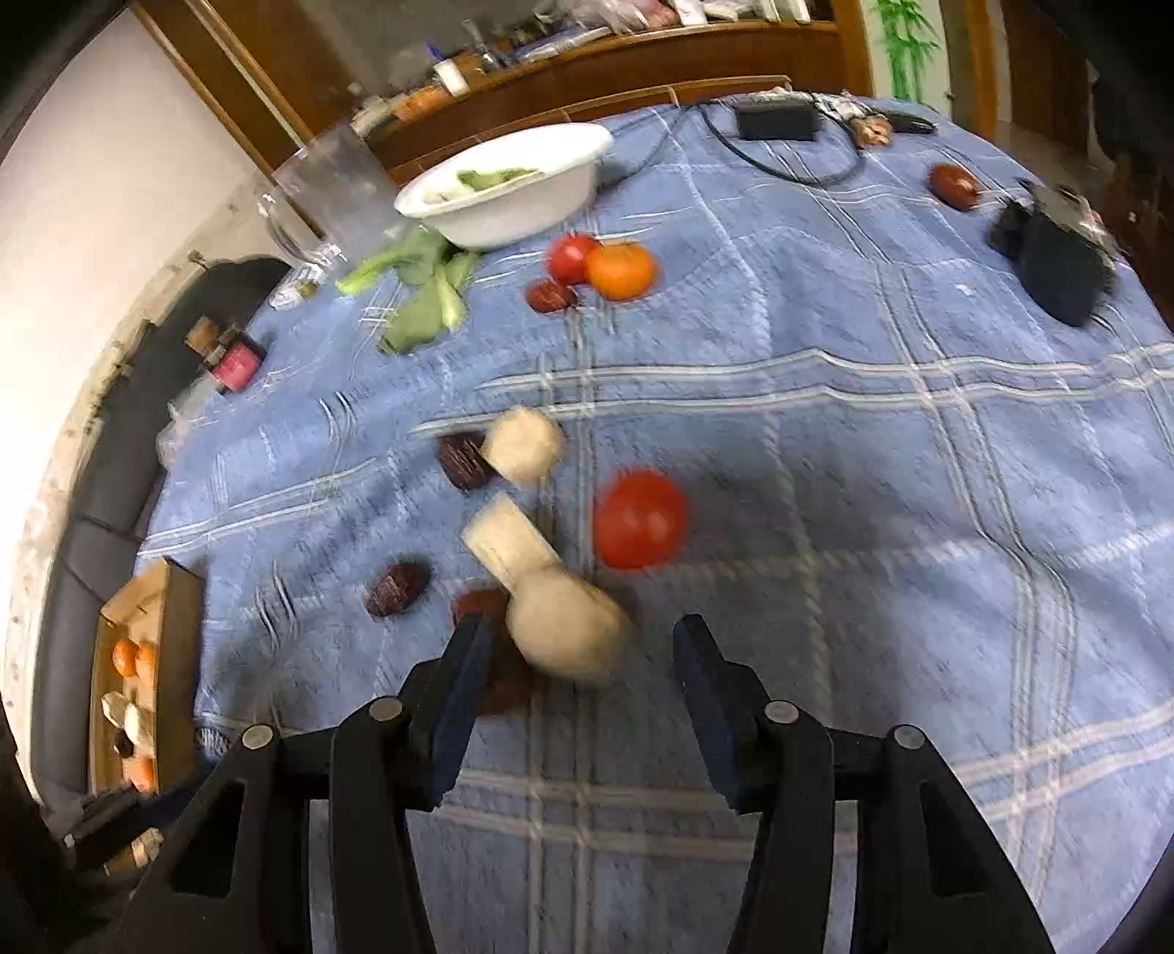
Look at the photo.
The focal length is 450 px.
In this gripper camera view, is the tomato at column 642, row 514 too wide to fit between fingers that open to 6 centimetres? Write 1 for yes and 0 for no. 0
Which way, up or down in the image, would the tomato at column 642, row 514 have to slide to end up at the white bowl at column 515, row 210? up
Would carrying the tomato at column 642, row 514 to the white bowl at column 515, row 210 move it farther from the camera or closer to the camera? farther
